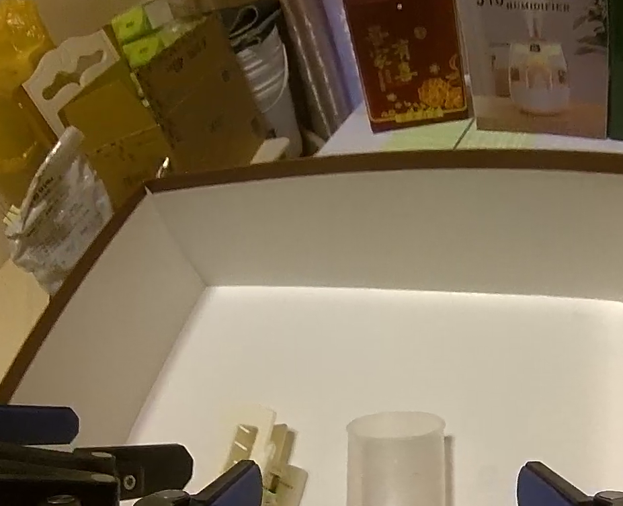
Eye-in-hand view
which farther the cup @ (396, 501) or the spot at pixel (138, 309)	the spot at pixel (138, 309)
spatial distance the spot at pixel (60, 141) to the cup @ (396, 501)	93.6 centimetres
direct distance the spot at pixel (374, 382)–the spot at pixel (138, 309)	18.1 centimetres
the spot at pixel (285, 434) vs the spot at pixel (60, 141) nearer	the spot at pixel (285, 434)
range to the spot at pixel (547, 340)	28.6 centimetres
camera-to-spot at pixel (374, 382) distance	30.7 centimetres
